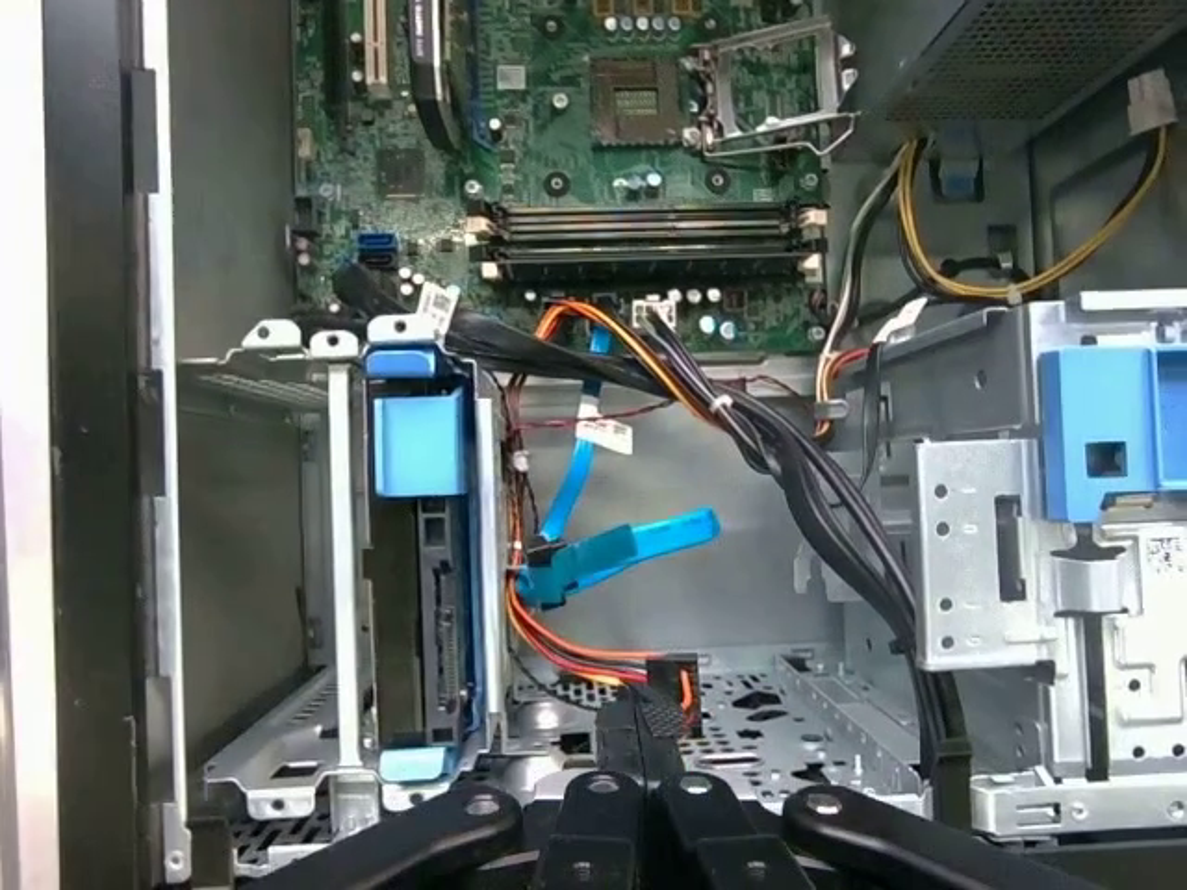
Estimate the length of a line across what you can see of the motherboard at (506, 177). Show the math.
Physical span ≈ 24.3 cm
Edge pixels: (297, 177), (824, 177)
Span in pixels = 824 - 297 = 527 px
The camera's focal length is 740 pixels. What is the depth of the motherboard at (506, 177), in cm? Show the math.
Depth = focal length × physical span / span in pixels = 740 × 24.3 / 527 = 34.1 cm
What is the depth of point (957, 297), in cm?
31.0
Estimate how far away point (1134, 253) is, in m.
0.290
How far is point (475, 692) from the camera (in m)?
0.205
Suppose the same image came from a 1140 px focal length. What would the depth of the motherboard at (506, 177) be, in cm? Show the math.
Depth = focal length × physical span / span in pixels = 1140 × 24.3 / 527 = 52.6 cm
